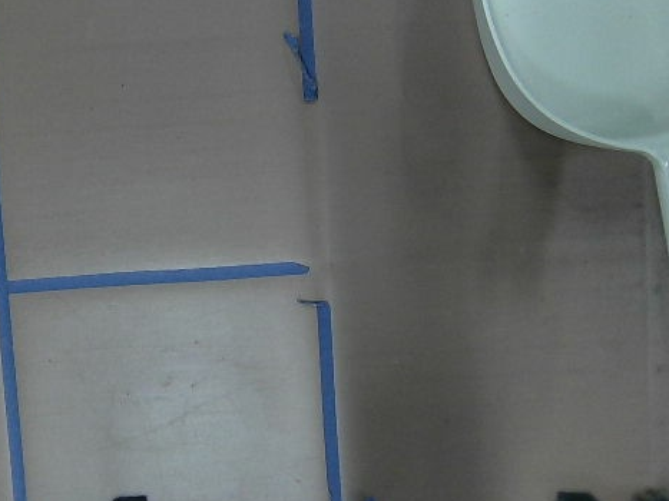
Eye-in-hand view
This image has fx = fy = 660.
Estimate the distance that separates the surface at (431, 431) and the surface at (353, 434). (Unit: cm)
~5.9 centimeters.
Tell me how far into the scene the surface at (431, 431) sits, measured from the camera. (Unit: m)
~0.498 meters.
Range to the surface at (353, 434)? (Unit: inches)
~19.6 inches.
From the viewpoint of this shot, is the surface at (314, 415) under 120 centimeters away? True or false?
True.
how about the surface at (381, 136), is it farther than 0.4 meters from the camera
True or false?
True.
